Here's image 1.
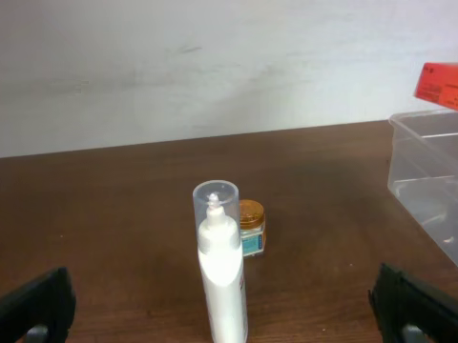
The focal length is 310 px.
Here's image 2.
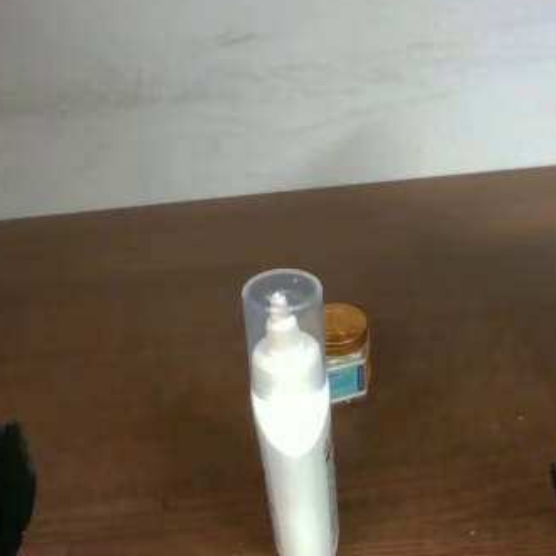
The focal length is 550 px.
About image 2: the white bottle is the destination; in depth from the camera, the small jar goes closer
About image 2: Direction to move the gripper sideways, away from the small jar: left.
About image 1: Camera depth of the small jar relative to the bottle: farther.
